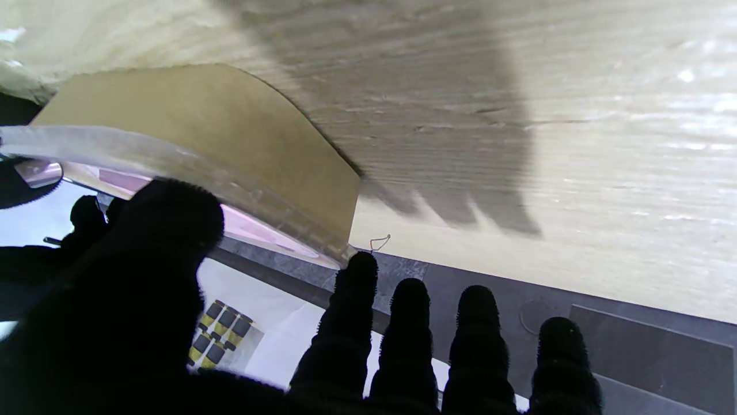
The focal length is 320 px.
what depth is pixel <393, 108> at Around 10.2 cm.
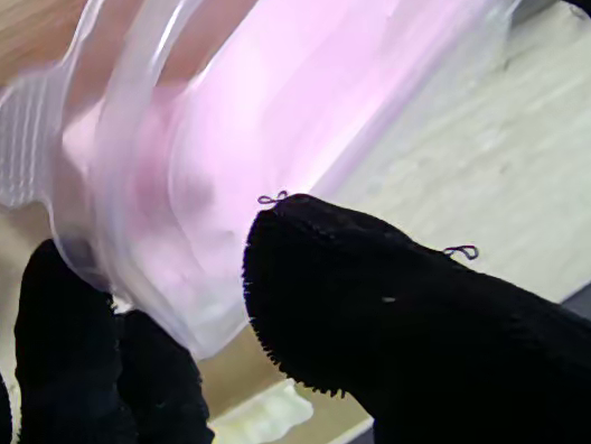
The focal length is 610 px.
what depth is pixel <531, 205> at Around 38.5 cm.
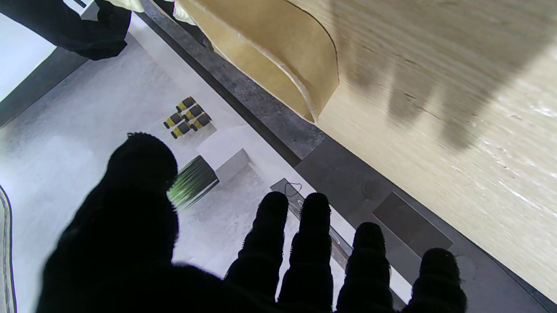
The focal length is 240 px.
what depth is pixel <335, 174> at Around 45.9 cm.
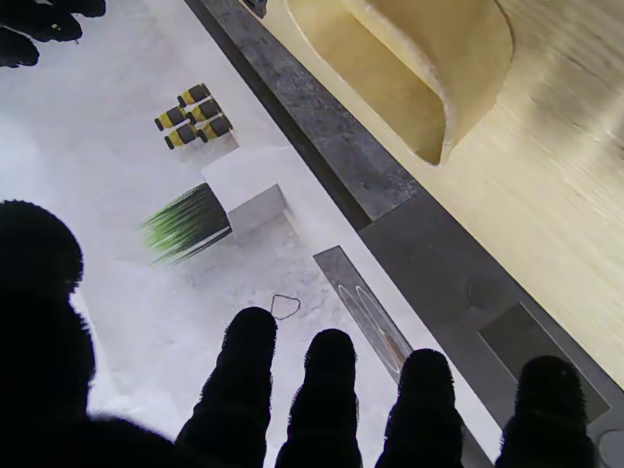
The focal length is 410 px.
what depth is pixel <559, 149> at Around 22.8 cm.
